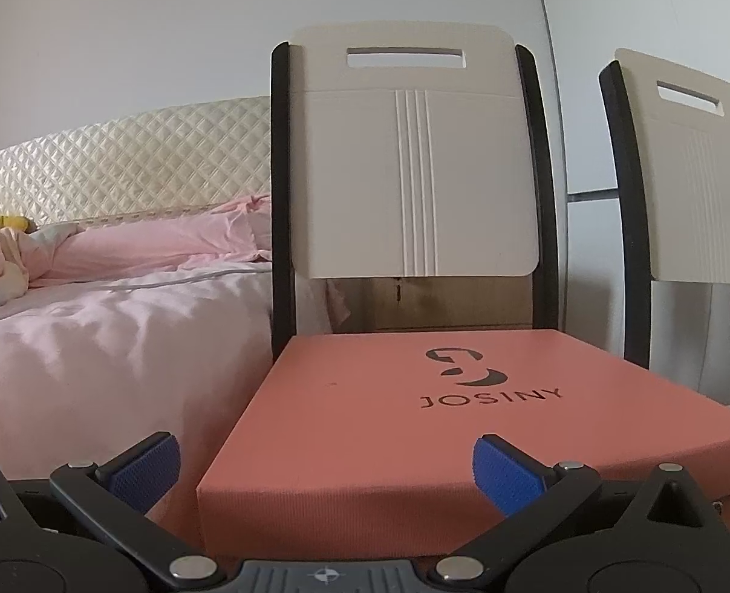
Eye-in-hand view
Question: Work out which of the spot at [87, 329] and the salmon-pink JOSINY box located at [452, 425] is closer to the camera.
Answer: salmon-pink JOSINY box located at [452, 425]

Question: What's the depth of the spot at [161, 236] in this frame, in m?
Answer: 0.914

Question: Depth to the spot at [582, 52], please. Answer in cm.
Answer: 113.2

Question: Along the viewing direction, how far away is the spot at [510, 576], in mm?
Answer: 55

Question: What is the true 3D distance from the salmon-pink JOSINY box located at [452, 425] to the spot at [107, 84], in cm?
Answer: 162.3

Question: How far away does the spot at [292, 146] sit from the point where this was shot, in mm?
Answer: 512

